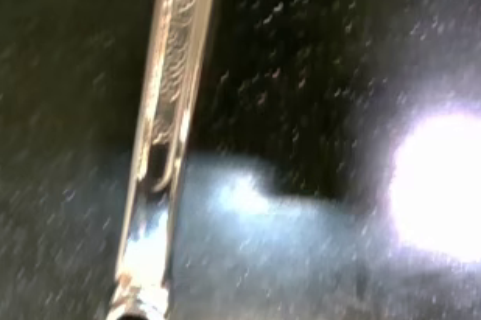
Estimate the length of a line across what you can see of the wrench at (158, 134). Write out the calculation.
Real size ≈ 1.3 cm
Edges: (135, 131), (188, 139)
Apparent size = √((188 - 135)² + (139 - 131)²) = 54 px
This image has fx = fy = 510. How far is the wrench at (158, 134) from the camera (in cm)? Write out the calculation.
Distance from the camera = focal length · real size / apparent size = 510 · 1.3 / 54 = 12.3 cm
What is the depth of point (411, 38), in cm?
11.5
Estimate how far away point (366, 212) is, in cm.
13.0
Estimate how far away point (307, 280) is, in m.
0.139
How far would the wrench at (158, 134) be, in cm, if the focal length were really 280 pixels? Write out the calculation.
Distance from the camera = focal length · real size / apparent size = 280 · 1.3 / 54 = 6.7 cm
